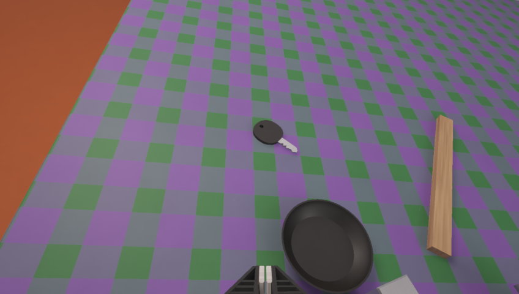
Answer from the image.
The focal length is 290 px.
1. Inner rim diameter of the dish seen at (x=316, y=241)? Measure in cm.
6.3 cm
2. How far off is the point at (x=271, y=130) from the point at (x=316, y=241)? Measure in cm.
10.8 cm
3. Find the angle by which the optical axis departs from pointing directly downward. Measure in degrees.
41 degrees
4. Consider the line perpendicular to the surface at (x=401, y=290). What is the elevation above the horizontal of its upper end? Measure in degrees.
90 degrees
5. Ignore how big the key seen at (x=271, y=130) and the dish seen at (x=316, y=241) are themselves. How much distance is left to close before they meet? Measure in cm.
5.4 cm
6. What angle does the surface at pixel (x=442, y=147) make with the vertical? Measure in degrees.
90 degrees
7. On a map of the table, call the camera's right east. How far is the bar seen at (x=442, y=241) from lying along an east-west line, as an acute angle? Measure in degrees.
64 degrees
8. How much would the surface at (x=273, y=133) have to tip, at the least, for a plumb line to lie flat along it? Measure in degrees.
90 degrees
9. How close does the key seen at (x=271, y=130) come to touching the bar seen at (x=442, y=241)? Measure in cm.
12.3 cm
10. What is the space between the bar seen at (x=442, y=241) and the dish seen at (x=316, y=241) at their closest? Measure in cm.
5.4 cm
